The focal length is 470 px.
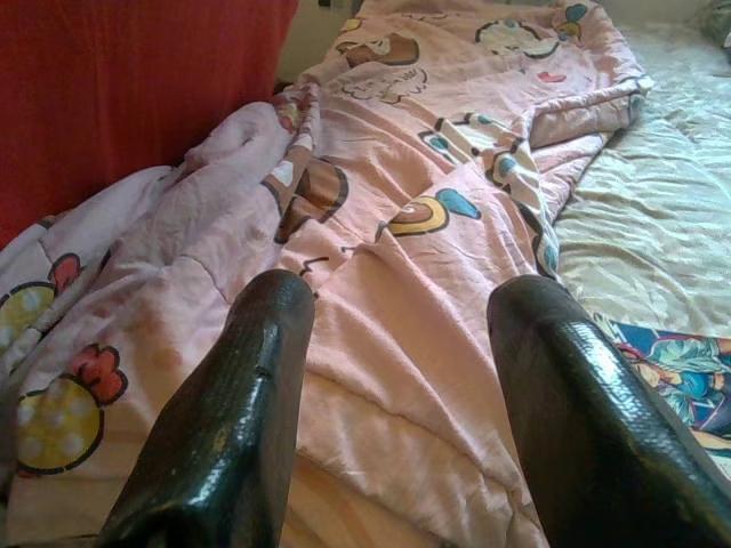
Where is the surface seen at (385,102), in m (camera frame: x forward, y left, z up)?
(0.748, -0.029, 0.277)

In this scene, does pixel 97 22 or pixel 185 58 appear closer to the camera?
pixel 97 22

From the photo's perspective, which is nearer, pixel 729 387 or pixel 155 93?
pixel 729 387

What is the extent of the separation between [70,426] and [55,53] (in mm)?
262

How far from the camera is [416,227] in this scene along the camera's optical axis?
0.41 meters

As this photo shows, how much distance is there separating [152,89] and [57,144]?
0.378 ft

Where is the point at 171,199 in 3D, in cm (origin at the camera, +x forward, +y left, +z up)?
(42.9, 18.2, 6.8)

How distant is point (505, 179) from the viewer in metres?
0.52

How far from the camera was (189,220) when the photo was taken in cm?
41.5

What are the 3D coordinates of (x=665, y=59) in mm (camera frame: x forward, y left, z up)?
(1074, -702, 502)

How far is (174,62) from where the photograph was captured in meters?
0.46

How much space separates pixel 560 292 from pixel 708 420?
0.38 metres

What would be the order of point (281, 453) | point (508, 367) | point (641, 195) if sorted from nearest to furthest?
1. point (281, 453)
2. point (508, 367)
3. point (641, 195)

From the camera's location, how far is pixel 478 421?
0.32m

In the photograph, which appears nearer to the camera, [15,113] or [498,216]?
[15,113]

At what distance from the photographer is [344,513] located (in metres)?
0.31

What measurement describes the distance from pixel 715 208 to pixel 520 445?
715mm

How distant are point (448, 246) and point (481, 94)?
1.657 feet

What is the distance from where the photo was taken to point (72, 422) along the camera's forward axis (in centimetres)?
31.5

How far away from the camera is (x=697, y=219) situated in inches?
23.75

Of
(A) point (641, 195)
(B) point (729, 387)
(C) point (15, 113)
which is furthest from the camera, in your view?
(A) point (641, 195)

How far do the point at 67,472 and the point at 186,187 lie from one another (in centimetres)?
25.0

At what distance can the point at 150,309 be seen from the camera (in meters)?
0.35
